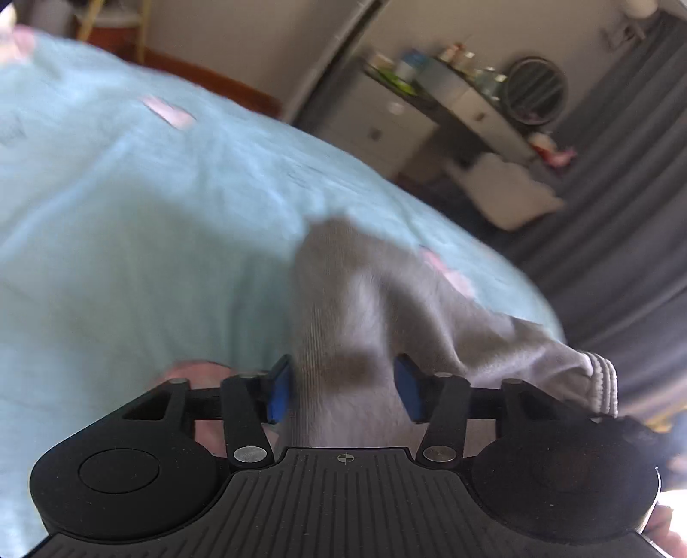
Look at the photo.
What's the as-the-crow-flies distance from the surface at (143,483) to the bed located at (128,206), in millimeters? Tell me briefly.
242 millimetres
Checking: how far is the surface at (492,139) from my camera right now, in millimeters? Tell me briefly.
1263 millimetres from the camera.
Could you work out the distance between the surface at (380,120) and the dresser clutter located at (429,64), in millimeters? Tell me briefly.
The distance is about 443 millimetres.
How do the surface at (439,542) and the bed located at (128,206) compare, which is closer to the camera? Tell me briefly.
The surface at (439,542) is nearer.
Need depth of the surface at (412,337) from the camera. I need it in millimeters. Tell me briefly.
Approximately 158 millimetres.
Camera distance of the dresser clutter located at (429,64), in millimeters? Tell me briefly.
1227 millimetres or so.
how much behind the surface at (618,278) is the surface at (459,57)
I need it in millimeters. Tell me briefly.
by 220 millimetres
